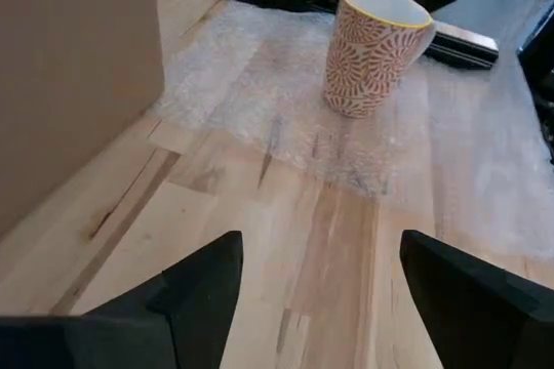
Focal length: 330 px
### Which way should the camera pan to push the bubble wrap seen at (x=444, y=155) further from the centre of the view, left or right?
Left.

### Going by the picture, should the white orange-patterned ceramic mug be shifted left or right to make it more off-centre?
Right.

